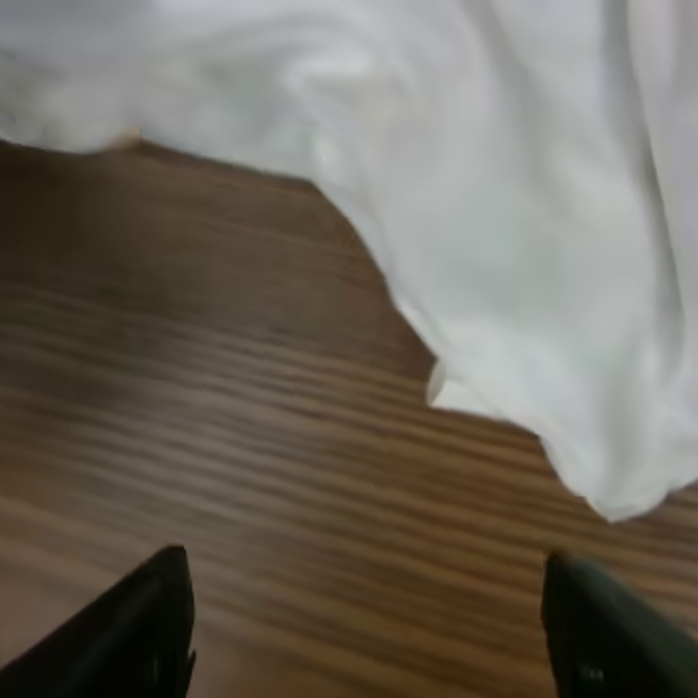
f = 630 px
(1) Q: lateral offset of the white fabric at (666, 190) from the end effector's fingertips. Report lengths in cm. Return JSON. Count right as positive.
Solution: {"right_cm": 6.4}
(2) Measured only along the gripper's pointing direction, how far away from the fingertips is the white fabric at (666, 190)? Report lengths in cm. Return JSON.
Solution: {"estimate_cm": 7.2}
